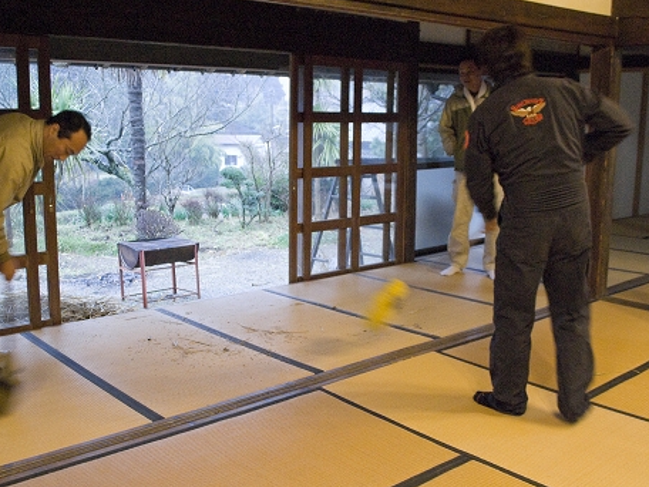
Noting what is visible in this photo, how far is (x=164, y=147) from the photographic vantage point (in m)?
12.8

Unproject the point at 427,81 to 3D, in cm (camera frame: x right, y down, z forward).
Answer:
(93, -147, 645)

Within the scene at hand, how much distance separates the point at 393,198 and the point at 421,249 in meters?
0.71

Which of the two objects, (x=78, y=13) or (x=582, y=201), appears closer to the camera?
(x=582, y=201)

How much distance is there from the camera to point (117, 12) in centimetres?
418

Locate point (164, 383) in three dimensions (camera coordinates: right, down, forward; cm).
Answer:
(-74, 65, 321)

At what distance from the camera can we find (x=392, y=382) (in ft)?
10.8

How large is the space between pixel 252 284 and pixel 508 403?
834 cm

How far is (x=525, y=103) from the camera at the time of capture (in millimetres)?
2716

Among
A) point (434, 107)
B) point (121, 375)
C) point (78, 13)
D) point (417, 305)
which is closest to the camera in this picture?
point (121, 375)

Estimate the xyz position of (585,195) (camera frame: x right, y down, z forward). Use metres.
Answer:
(1.03, -0.19, 2.84)

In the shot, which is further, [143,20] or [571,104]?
[143,20]

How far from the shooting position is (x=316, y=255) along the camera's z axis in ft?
18.6

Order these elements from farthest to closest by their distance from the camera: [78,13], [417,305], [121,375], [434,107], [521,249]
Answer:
[434,107], [417,305], [78,13], [121,375], [521,249]

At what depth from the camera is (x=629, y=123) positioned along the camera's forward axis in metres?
2.94

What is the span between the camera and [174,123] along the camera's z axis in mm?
12883

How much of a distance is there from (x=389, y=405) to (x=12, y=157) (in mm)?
1916

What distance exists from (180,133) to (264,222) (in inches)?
101

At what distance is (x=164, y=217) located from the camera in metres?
12.4

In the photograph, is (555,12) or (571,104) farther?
(555,12)

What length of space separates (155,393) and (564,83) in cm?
214

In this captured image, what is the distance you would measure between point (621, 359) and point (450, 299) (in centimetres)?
134

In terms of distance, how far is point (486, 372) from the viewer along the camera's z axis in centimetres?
348
